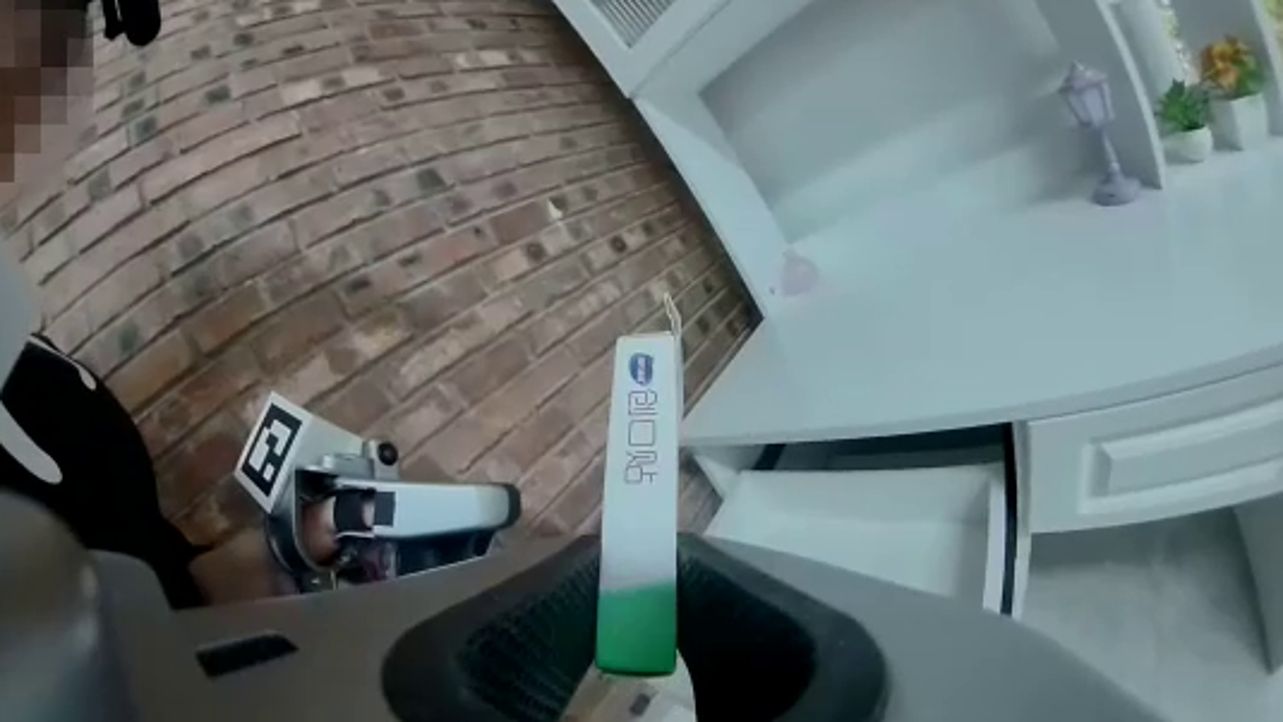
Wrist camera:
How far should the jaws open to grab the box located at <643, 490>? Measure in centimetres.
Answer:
2.2 centimetres
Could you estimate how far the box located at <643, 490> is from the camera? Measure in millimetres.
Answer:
106 millimetres
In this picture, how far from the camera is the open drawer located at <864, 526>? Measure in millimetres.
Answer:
404 millimetres
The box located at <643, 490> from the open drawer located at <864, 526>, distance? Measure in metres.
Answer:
0.455 metres
